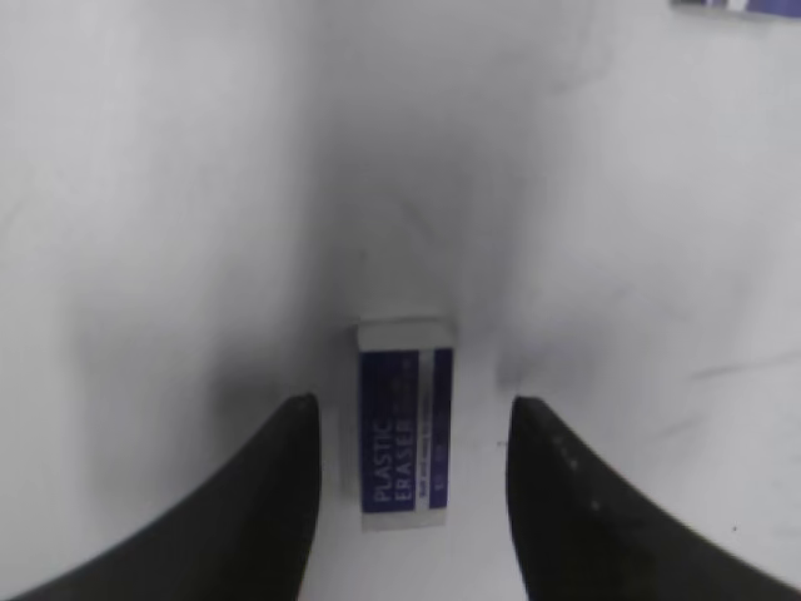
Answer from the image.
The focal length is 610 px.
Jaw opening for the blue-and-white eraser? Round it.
2 cm.
